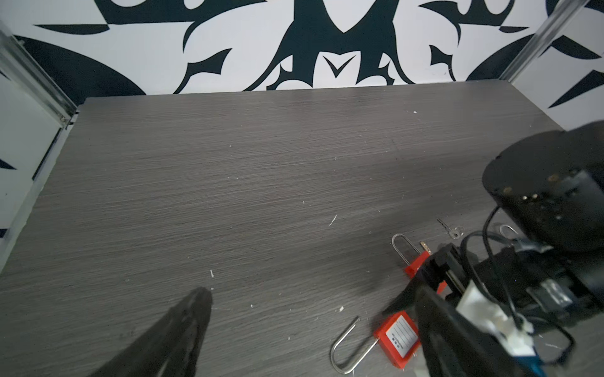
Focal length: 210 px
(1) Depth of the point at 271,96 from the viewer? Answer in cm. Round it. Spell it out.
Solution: fifty centimetres
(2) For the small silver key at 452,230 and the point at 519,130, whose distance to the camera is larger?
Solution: the point at 519,130
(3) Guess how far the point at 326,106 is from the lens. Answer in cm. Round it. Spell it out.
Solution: fifty centimetres
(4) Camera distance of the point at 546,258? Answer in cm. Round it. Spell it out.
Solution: sixteen centimetres
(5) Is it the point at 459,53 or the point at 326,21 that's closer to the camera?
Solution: the point at 326,21
